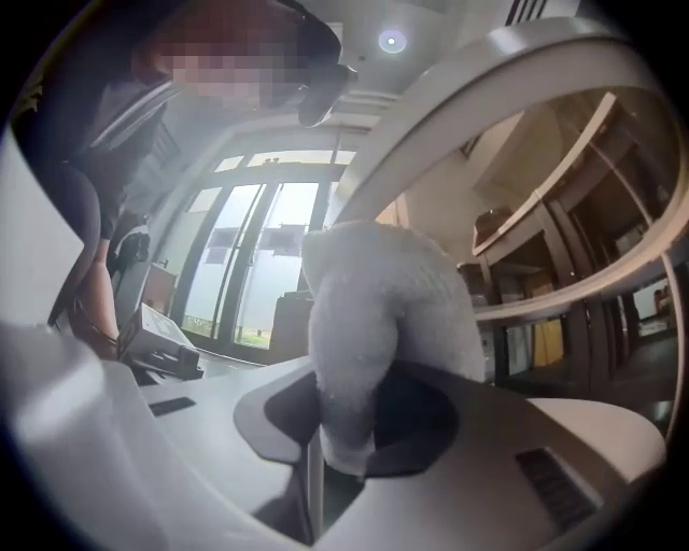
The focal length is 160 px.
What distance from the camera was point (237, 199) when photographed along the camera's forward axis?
1.98 meters

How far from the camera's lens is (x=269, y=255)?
5.535 ft

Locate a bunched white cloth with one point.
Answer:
(387, 312)

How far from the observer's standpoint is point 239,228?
1.80 m

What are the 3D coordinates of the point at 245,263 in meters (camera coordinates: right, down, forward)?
(-1.097, -0.129, 1.621)

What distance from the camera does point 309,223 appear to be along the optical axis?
184.7 cm

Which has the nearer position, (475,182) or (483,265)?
(483,265)

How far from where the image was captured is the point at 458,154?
219.5 centimetres

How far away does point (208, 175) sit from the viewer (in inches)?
87.04

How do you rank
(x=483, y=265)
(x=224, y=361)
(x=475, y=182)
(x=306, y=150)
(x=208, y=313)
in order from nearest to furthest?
(x=483, y=265) → (x=224, y=361) → (x=208, y=313) → (x=475, y=182) → (x=306, y=150)

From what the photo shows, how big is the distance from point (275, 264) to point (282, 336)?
1.34 metres

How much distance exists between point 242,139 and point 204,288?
3628 millimetres

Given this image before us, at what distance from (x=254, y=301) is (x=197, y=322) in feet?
2.45

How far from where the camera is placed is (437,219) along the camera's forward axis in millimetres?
1565

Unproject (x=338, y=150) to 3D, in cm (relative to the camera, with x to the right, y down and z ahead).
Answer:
(-12.8, -216.7, 241.8)

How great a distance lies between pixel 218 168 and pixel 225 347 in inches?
128.66

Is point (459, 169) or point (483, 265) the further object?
point (459, 169)

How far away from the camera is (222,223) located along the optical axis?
1.83m
